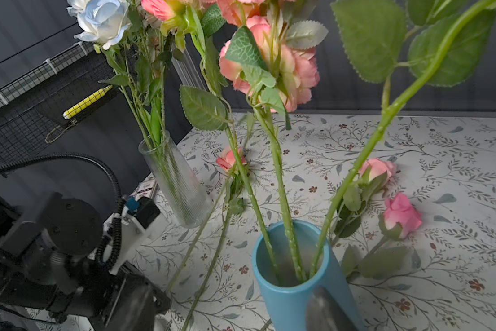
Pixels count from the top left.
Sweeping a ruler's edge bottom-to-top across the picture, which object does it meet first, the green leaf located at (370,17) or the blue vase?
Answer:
the blue vase
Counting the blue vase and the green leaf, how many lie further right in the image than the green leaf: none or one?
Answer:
none
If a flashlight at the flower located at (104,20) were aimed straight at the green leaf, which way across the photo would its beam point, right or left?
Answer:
right
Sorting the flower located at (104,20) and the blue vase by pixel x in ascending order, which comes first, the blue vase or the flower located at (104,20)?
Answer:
the flower
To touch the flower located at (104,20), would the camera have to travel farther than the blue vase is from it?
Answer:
yes
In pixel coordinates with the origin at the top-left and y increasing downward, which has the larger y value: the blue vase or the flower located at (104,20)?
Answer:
the blue vase
